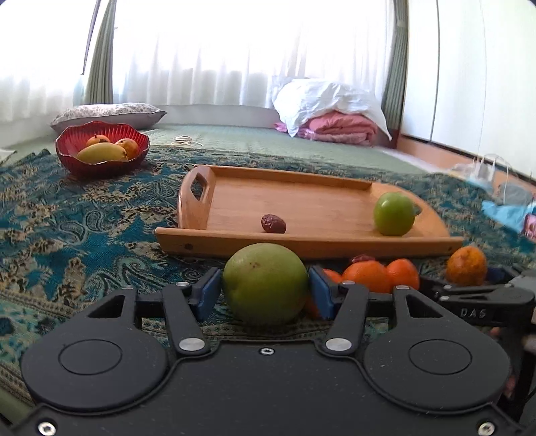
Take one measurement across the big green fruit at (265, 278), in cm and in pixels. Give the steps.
Real span ~ 4.8 cm
Opposite edges: (265, 242), (265, 325)
Span in pixels = 325 - 242 = 83 px
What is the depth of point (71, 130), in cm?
41.7
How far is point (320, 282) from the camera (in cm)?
11.9
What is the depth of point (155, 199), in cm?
32.2
